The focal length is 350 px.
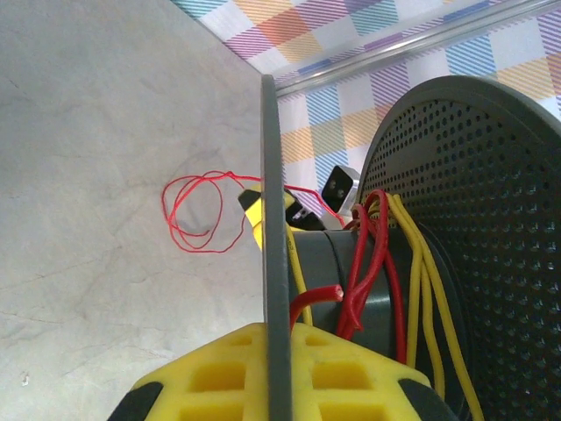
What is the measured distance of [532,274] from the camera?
9.3 cm

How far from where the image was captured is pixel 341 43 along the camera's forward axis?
0.812 m

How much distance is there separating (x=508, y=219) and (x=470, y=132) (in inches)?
1.29

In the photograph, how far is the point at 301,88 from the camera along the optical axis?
934 millimetres

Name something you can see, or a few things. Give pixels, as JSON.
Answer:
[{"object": "cables", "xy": [378, 260]}]

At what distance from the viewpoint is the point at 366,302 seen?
13.0 centimetres

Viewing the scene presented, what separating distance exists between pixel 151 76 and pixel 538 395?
0.560 meters

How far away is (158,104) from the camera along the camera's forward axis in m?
0.523

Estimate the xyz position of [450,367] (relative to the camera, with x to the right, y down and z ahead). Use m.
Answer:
(0.061, 0.054, 0.118)

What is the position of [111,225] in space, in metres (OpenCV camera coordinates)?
(-0.198, 0.017, 0.415)

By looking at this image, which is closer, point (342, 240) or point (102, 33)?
point (342, 240)

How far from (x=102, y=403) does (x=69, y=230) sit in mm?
189

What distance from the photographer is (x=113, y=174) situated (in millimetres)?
428

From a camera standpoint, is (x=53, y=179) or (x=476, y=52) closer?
(x=53, y=179)

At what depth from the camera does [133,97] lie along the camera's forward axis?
1.577 feet

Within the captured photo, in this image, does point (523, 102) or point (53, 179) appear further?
point (53, 179)

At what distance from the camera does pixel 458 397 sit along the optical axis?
4.62 inches

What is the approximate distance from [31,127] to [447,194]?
1.286 ft
